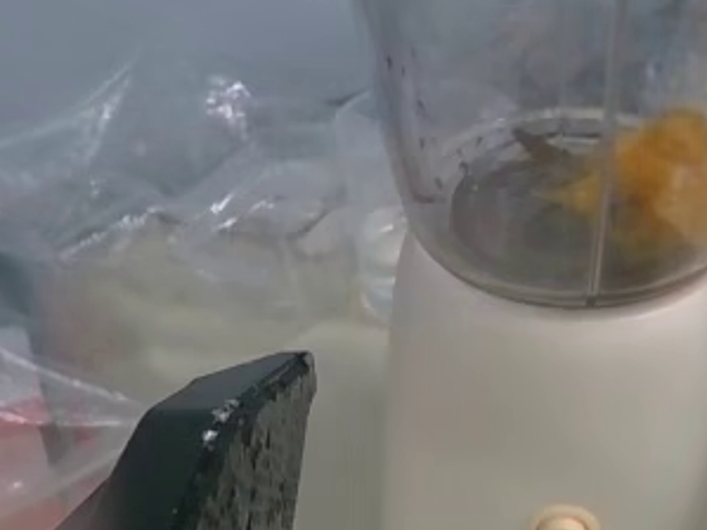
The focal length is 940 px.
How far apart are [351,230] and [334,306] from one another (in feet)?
0.164

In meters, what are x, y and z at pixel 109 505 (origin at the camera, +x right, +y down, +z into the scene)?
(-0.017, 0.018, 0.071)

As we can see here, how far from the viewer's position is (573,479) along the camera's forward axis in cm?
26.9

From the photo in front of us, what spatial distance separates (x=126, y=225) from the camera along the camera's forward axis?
51.7 centimetres

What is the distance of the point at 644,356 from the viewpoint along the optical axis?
257mm

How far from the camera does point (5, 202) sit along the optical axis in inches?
20.59

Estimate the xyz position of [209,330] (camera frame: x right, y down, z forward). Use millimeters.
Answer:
(-71, 33, 488)

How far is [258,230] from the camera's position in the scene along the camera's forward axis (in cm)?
51.8

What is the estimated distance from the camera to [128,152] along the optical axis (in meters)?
0.556

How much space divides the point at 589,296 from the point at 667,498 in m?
0.079

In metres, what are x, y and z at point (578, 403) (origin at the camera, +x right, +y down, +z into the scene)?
(0.064, 0.039, 0.260)

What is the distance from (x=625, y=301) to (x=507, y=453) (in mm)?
59

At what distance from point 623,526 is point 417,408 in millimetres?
74

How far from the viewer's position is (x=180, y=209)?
52.6cm

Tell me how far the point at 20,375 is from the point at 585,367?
276mm

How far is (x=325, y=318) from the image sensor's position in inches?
19.70

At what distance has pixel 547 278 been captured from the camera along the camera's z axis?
0.242 meters
